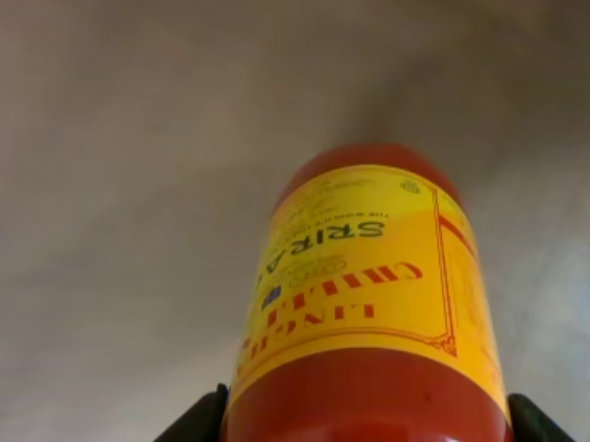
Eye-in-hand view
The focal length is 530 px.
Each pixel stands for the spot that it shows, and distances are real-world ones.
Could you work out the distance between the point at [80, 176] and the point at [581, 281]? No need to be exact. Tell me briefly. Roughly 9 in.
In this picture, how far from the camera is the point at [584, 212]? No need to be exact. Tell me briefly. The camera is 9 in from the point at [584, 212].
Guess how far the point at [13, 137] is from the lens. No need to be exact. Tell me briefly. Its depth is about 10 in.
